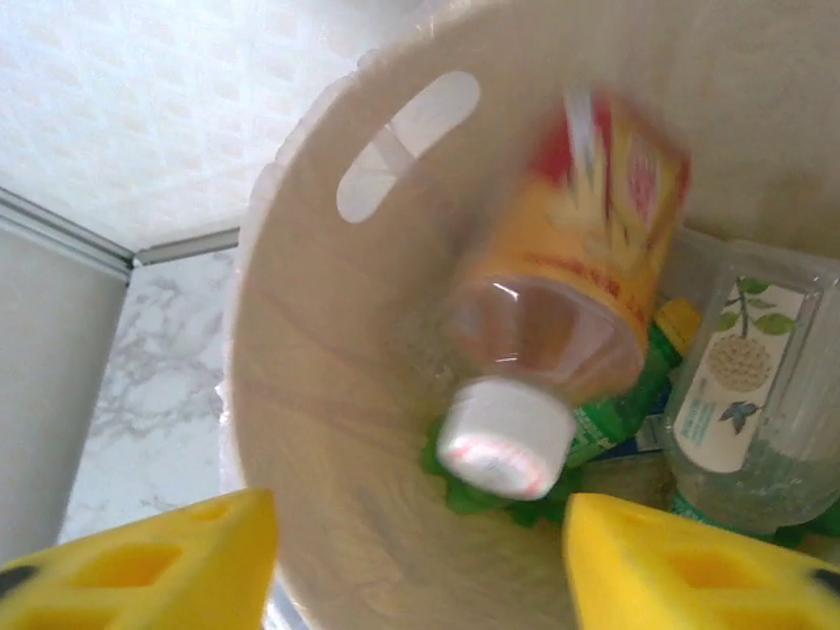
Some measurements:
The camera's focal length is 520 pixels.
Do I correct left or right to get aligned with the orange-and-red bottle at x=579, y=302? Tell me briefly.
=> Right.
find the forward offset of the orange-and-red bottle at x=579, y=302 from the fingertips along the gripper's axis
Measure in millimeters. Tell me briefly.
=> Looks like 90 millimeters.
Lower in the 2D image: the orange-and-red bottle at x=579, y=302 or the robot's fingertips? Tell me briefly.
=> In the 2D image, the robot's fingertips appear lower than the orange-and-red bottle at x=579, y=302.
